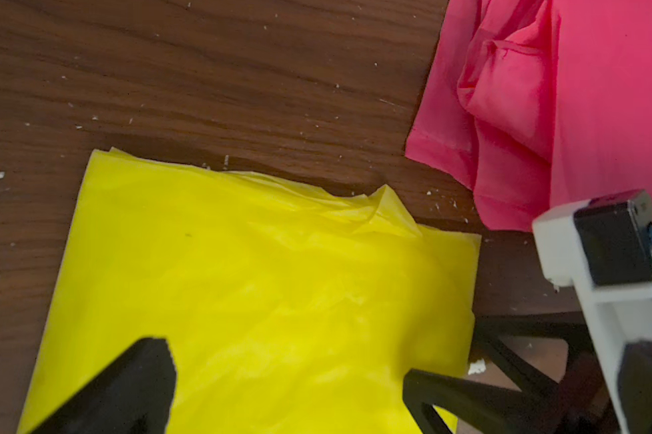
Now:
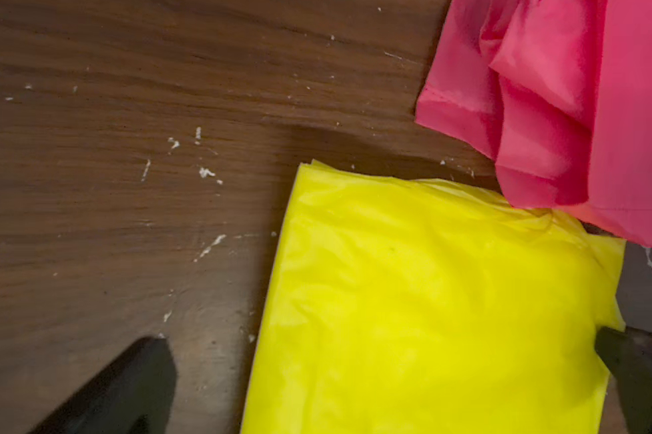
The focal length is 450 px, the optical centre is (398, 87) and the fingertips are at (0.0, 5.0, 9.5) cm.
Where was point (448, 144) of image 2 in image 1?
[433, 176]
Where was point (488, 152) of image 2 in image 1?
[467, 183]
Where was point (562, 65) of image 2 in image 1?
[524, 108]
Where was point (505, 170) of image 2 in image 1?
[482, 198]
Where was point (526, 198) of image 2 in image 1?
[499, 221]
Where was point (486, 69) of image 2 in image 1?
[464, 113]
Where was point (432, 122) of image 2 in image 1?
[420, 156]
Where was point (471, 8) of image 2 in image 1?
[450, 64]
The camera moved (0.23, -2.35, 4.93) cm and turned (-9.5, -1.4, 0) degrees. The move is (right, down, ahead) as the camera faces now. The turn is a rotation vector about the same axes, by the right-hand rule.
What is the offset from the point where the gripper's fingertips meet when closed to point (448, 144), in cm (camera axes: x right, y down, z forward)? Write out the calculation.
In image 1: (433, 176)
Lens distortion: small
Without the rotation = (433, 176) rotated by (9.5, 1.4, 0) degrees = (443, 100)
Disparity in y = 100 - 144 = -44 px
Pixels from centre = 100 - 87 = 13 px
Depth = (focal length * move down - pixels from centre * move ahead) / disparity = (450 * (-2.35) - 13 * 4.93) / (-44) = (-1057.5 - 64.09) / (-44) = -1121.59 / (-44) = 25.5 cm
Right of the camera ≈ 2.8 cm
Down from the camera ≈ 3.0 cm
Offset = (right, down, depth) - fingertips = (2.8, 3.0, 25.5) - (0.0, 5.0, 9.5) = (2.8, -2.0, 16.0) cm
If I closed now, would that point be between the fingertips? no
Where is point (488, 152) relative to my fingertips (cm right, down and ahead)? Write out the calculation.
In image 1: (467, 183)
Lens distortion: small
Without the rotation = (467, 183) rotated by (9.5, 1.4, 0) degrees = (477, 107)
Disparity in y = 107 - 152 = -45 px
Pixels from centre = 107 - 87 = 20 px
Depth = (focal length * move down - pixels from centre * move ahead) / disparity = (450 * (-2.35) - 20 * 4.93) / (-45) = (-1057.5 - 98.6) / (-45) = -1156.1 / (-45) = 25.7 cm
Right of the camera ≈ 5.1 cm
Down from the camera ≈ 3.4 cm
Offset = (right, down, depth) - fingertips = (5.1, 3.4, 25.7) - (0.0, 5.0, 9.5) = (5.1, -1.6, 16.2) cm
If I closed now, would that point be between the fingertips? no
